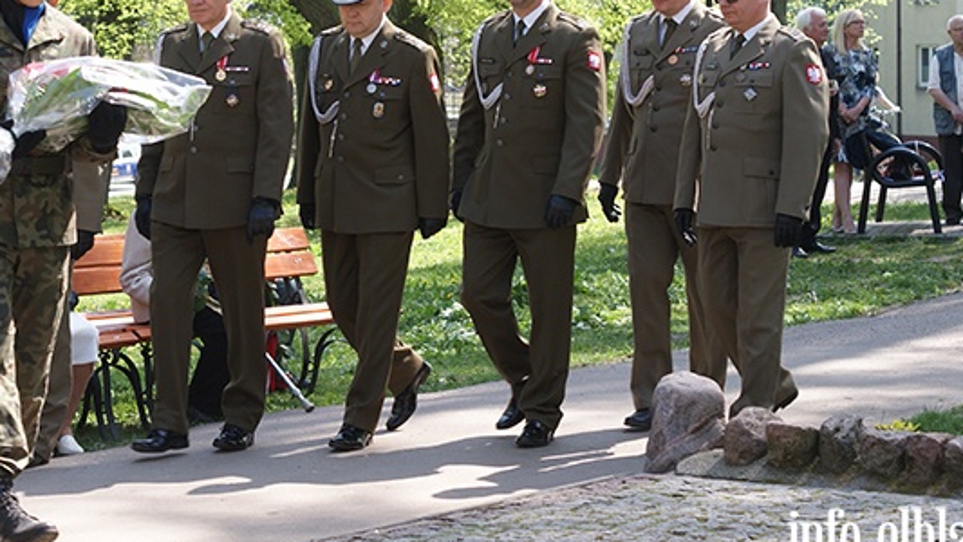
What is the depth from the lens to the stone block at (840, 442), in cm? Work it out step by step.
Opposite edges: (841, 415), (841, 475)
Actual size across the view ≈ 23.2 cm
Apparent size = 475 - 415 = 60 px
Focal length ≈ 2070 px
Depth = focal length · actual size / apparent size = 2070 · 23.2 / 60 = 800.4 cm
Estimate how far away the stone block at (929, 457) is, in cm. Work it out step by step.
Opposite edges: (931, 432), (917, 489)
Actual size across the view ≈ 21.9 cm
Apparent size = √((931 - 917)² + (489 - 432)²) = 59 px
Depth = focal length · actual size / apparent size = 2070 · 21.9 / 59 = 768.4 cm
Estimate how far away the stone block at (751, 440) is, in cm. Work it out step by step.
Opposite edges: (748, 407), (748, 464)
Actual size across the view ≈ 22.8 cm
Apparent size = 464 - 407 = 57 px
Depth = focal length · actual size / apparent size = 2070 · 22.8 / 57 = 828.0 cm
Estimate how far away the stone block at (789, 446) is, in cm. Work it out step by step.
Opposite edges: (766, 446), (818, 446)
Actual size across the view ≈ 20.1 cm
Apparent size = 818 - 766 = 52 px
Depth = focal length · actual size / apparent size = 2070 · 20.1 / 52 = 800.1 cm
